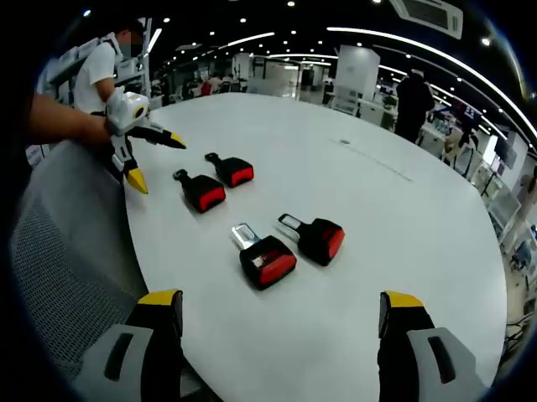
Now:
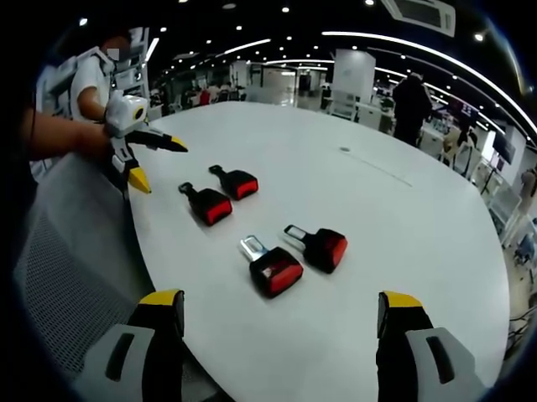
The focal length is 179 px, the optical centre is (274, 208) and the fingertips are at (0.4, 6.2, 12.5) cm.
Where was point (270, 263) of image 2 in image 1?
[261, 252]
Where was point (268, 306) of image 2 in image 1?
[259, 298]
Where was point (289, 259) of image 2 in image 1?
[281, 248]
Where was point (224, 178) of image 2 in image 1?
[219, 165]
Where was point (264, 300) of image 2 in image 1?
[255, 291]
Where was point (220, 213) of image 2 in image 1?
[213, 199]
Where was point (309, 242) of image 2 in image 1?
[304, 232]
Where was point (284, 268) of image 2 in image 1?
[276, 258]
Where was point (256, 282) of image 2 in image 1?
[246, 272]
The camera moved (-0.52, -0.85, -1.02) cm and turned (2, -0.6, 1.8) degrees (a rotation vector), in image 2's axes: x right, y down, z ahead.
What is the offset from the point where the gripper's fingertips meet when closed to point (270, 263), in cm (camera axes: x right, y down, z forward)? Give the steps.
In image 1: (261, 252)
Lens distortion: small
Corrected for the turn = (261, 252) rotated by (-2, 0.6, -1.8) degrees = (264, 259)
Parallax in x = 264 − 270 = -6 px, too small to triangulate
Depth by eye ≈ 19.6 cm
Right of the camera ≈ -0.5 cm
Down from the camera ≈ 6.3 cm
From the fingertips = (right, down, depth) − fingertips = (-0.5, 6.3, 19.6) − (0.4, 6.2, 12.5) = (-0.9, 0.1, 7.1) cm
Would the fingertips close on that exact spot? no
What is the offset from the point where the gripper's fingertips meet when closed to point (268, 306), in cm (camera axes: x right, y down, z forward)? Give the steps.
In image 1: (259, 298)
Lens distortion: too large to triangulate
Depth by eye ≈ 18.3 cm
Right of the camera ≈ -0.6 cm
Down from the camera ≈ 11.4 cm
From the fingertips = (right, down, depth) − fingertips = (-0.6, 11.4, 18.3) − (0.4, 6.2, 12.5) = (-1.0, 5.2, 5.8) cm
Would the fingertips close on that exact spot? no
